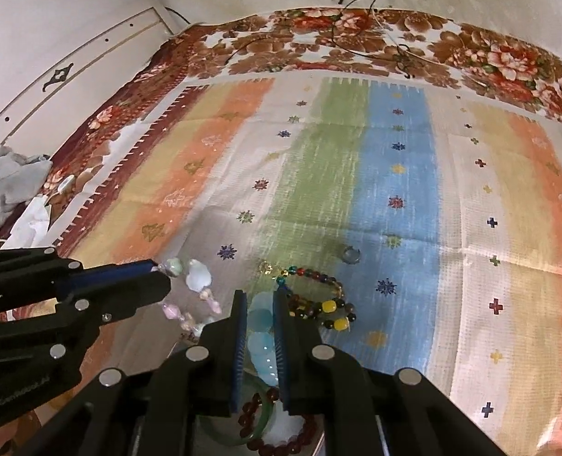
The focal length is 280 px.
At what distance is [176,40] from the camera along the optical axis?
0.893 meters

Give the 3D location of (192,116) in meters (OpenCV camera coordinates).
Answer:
(-0.192, -0.249, 0.569)

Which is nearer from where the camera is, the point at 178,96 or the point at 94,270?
the point at 94,270

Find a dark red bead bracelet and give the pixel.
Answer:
(284, 434)

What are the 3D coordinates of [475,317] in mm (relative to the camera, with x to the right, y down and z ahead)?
(210, 94, 238)

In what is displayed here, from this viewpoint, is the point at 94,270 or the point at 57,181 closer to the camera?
the point at 94,270

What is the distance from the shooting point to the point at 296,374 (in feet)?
0.241

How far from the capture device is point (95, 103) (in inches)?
30.15

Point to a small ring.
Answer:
(350, 253)

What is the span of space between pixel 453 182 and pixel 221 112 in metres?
0.461

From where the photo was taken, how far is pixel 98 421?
4.4cm

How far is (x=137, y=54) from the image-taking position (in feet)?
2.843

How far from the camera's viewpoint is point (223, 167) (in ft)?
1.439

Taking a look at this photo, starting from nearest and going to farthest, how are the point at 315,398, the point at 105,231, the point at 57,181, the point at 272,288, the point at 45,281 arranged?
the point at 315,398 < the point at 45,281 < the point at 272,288 < the point at 105,231 < the point at 57,181

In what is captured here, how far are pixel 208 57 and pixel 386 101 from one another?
23.91 inches

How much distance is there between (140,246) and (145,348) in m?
0.153

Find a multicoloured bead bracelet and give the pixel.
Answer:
(320, 296)

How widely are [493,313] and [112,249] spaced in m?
0.512

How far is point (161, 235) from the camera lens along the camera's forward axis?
37.4cm

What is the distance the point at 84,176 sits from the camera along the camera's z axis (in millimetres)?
513
